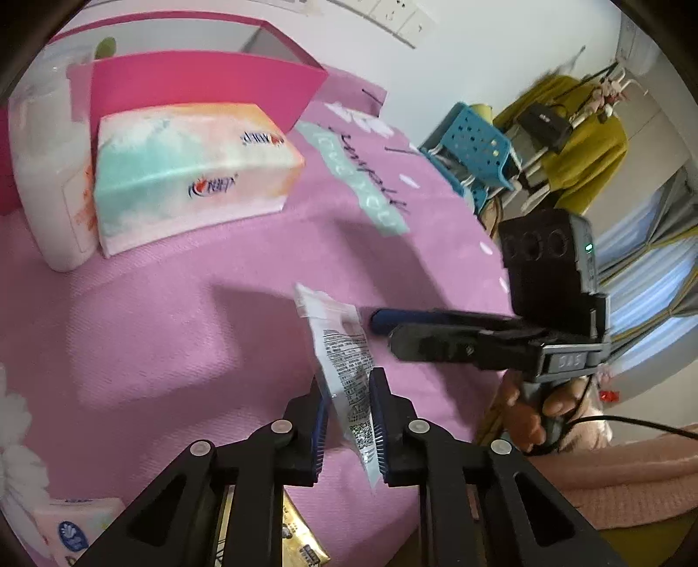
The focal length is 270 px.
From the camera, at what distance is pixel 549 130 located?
616 millimetres

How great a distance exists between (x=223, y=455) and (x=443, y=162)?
90.0 cm

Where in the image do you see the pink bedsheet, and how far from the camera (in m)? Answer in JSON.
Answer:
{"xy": [175, 327], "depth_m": 0.113}

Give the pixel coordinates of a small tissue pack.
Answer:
(74, 530)

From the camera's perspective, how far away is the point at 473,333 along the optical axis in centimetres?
12.7

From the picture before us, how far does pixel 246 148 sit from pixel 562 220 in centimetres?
19.1

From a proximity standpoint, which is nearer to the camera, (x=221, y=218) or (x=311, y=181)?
(x=221, y=218)

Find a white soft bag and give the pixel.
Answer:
[48, 175]

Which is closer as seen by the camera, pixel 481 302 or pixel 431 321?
pixel 431 321

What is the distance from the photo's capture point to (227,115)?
0.124 m

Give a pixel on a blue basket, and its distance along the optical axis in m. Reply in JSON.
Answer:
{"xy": [471, 144], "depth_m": 0.637}

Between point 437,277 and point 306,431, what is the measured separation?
0.220m

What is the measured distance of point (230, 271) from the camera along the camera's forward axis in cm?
14.4

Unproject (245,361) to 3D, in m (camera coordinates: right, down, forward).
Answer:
(-0.053, 0.029, 0.128)

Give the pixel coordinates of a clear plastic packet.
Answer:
(345, 349)

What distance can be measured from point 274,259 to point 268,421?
0.098m

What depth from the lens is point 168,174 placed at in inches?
3.60

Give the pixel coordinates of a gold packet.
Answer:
(301, 541)

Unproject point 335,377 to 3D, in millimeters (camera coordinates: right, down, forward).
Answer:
(-6, 30, 104)

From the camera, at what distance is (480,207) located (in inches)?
36.26

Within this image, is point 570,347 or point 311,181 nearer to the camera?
point 570,347

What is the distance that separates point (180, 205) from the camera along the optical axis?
0.112m

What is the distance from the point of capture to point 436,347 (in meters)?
0.127
